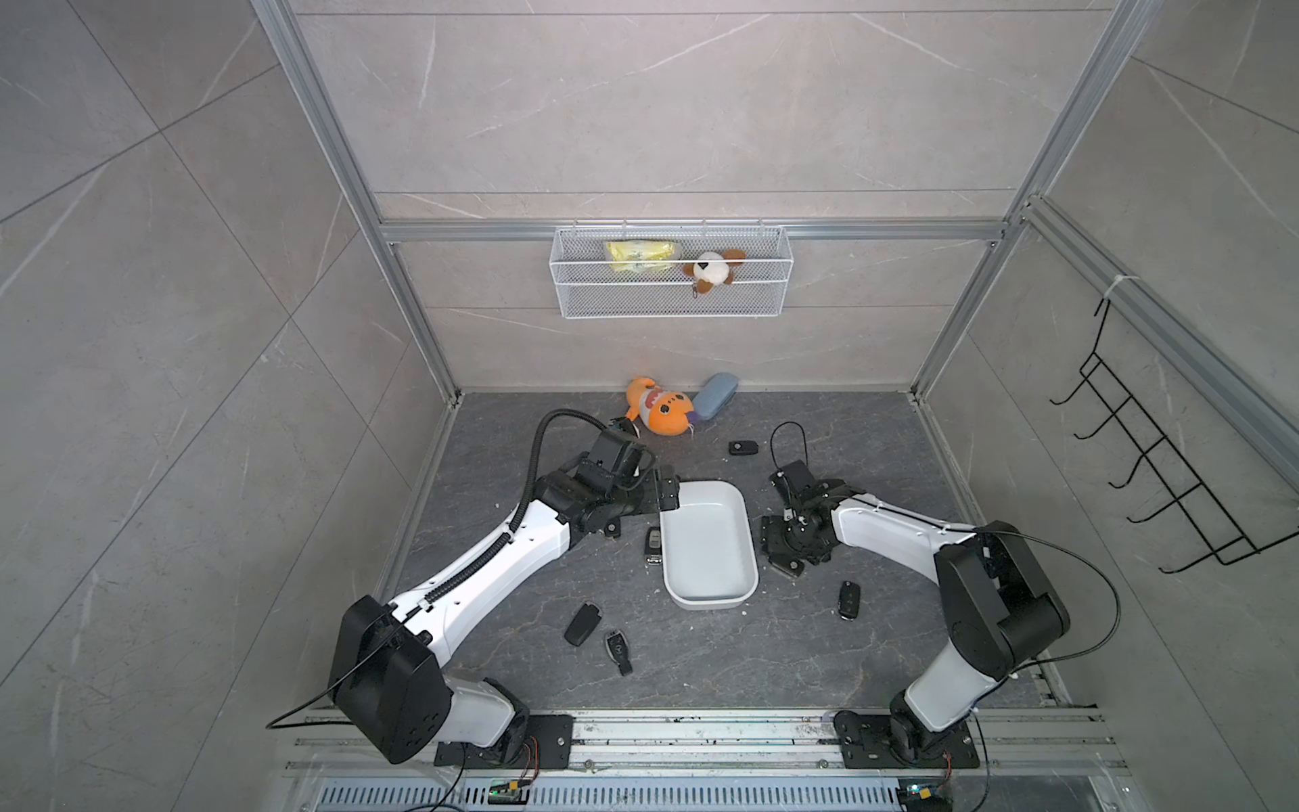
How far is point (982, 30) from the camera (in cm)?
72.1
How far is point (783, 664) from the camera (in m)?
0.82
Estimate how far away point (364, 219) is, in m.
0.90
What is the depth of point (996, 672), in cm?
46.9
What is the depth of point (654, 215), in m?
0.93
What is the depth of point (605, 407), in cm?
119.9
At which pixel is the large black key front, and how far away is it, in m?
(584, 622), 0.866 m
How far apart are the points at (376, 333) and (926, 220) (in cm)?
108.2
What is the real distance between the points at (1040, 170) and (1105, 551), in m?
0.64
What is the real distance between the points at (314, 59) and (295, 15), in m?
0.05
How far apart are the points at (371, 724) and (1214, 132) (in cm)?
115.2
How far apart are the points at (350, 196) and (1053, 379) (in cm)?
126.8
